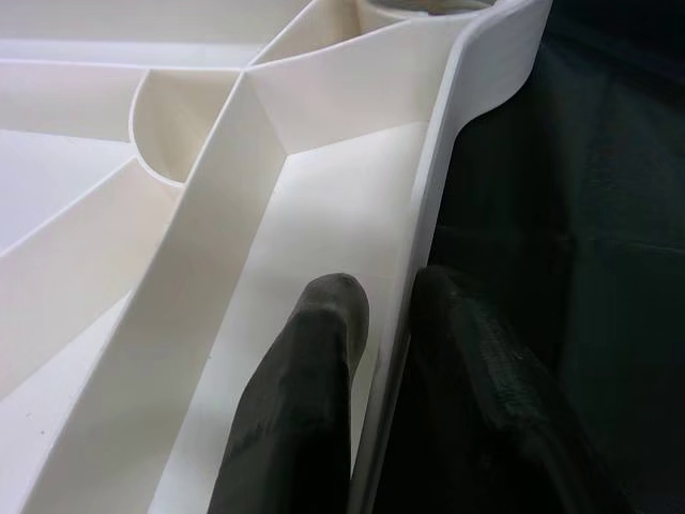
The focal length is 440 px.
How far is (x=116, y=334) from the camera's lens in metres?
0.102

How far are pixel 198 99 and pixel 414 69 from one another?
0.243ft

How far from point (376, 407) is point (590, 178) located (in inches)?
3.63

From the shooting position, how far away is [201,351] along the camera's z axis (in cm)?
12.7

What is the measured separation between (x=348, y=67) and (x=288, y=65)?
19 millimetres

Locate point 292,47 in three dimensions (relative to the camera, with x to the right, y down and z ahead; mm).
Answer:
(-18, -75, 155)

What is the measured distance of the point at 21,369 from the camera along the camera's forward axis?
139 millimetres

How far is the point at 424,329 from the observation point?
0.268ft

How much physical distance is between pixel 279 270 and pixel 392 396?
0.070 metres

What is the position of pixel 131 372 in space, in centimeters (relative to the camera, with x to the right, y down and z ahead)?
(-5.2, 2.8, 10.5)

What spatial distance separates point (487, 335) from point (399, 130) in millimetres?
100

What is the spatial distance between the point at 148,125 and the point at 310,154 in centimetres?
5.6

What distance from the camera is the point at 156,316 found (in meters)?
0.112

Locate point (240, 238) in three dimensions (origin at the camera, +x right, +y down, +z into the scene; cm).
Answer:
(-3.4, -0.6, 14.4)

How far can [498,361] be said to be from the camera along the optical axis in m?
0.062

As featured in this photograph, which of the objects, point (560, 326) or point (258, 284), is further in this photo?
point (258, 284)

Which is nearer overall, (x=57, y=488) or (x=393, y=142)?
(x=57, y=488)

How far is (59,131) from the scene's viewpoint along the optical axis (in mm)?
199

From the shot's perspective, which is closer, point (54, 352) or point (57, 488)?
point (57, 488)

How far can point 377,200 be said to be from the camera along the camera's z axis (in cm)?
14.2

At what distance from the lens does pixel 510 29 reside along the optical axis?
0.367 feet
